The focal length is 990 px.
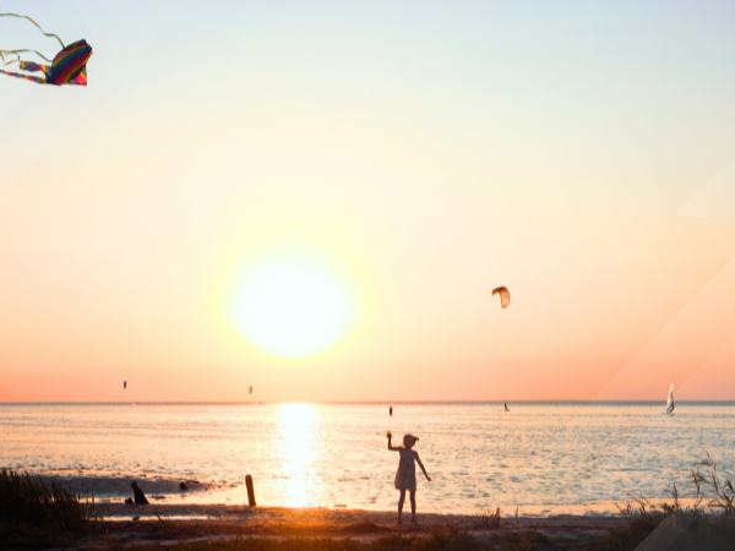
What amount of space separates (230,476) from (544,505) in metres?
20.6

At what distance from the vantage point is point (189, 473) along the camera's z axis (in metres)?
57.1

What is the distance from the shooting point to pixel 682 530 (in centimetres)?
1787

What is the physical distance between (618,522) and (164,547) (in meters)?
11.5

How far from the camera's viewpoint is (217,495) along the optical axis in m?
43.9

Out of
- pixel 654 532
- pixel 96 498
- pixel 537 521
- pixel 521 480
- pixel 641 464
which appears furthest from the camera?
pixel 641 464

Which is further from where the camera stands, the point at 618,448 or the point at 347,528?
the point at 618,448

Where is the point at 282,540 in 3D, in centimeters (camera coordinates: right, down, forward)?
(-179, 558, 2075)

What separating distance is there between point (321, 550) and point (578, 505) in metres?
23.5

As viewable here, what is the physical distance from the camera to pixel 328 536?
72.5ft

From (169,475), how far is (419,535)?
36.8m

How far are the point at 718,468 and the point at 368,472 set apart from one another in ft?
68.0

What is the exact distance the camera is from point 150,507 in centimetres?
3617

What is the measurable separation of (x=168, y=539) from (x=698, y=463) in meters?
48.9

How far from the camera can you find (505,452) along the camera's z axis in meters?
77.2

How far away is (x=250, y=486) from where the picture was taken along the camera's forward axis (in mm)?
35519

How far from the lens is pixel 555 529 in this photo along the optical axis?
24.1 m

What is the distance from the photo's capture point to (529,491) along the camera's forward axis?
4609 centimetres

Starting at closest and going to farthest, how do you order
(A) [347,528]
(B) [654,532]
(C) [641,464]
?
(B) [654,532], (A) [347,528], (C) [641,464]

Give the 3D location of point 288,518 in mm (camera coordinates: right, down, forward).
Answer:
(-2425, 7457, 30244)

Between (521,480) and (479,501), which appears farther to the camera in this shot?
(521,480)

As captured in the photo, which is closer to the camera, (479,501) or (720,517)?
(720,517)

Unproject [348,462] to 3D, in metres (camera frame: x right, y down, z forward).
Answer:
(-1.30, 12.73, 67.39)
